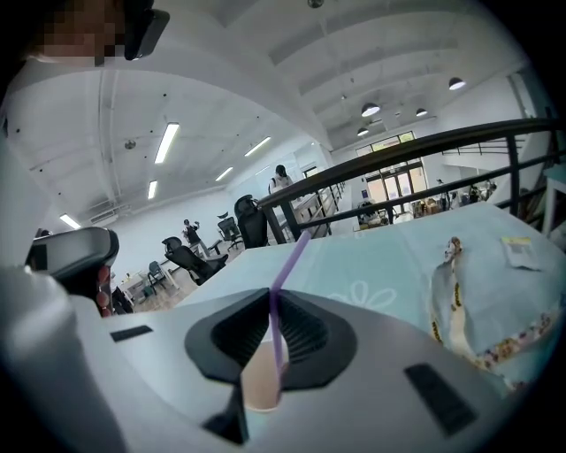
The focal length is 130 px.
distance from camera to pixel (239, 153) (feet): 16.8
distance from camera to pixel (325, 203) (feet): 6.8
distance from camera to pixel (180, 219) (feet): 15.1
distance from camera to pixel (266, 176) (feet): 17.1
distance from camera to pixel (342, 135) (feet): 16.4
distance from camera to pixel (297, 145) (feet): 14.5
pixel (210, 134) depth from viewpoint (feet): 10.6
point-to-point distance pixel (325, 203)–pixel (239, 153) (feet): 15.5
